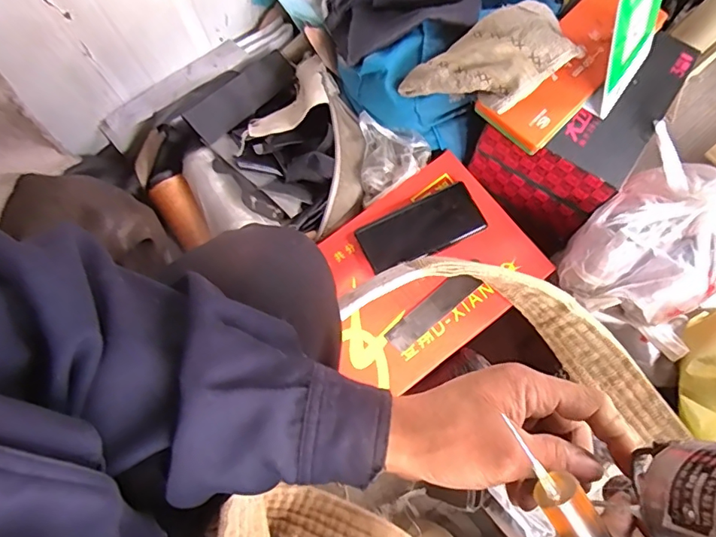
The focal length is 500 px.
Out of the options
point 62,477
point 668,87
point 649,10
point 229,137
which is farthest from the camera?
point 229,137

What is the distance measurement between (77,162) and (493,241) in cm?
57.3

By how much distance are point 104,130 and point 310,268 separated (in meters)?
0.469

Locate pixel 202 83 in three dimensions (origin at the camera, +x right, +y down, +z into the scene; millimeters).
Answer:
(-217, -259, 697)

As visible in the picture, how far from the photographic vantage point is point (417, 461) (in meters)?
0.279

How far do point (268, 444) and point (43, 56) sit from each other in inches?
21.03

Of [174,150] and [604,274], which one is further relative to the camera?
[174,150]

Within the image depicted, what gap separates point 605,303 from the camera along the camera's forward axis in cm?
59.8

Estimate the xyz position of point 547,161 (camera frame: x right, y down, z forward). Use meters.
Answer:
(0.220, -0.125, 0.582)

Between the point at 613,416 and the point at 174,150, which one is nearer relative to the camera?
the point at 613,416

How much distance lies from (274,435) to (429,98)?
1.541 feet

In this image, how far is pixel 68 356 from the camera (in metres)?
0.254

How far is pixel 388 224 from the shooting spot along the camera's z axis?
2.154 feet

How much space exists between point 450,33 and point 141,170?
1.512 feet

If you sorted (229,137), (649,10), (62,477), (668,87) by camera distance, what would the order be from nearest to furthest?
(62,477) < (649,10) < (668,87) < (229,137)

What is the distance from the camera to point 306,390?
290mm

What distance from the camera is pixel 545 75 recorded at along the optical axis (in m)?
0.524

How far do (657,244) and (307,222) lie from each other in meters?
0.421

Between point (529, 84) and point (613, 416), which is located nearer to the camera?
point (613, 416)

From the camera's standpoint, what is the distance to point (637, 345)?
0.622 metres

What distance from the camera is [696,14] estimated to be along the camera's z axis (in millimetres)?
622

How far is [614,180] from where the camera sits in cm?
55.4

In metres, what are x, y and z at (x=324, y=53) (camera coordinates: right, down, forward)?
(-0.046, -0.292, 0.680)
